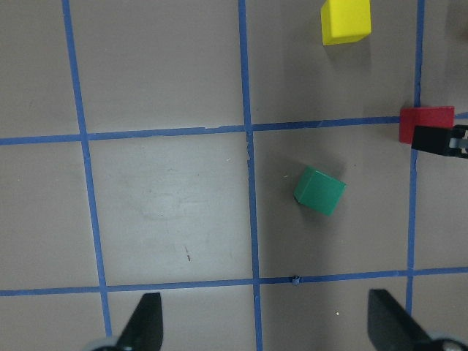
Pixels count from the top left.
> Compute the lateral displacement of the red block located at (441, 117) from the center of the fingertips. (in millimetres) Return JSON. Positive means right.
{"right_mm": 250}
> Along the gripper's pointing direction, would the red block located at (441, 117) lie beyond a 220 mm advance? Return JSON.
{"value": true}
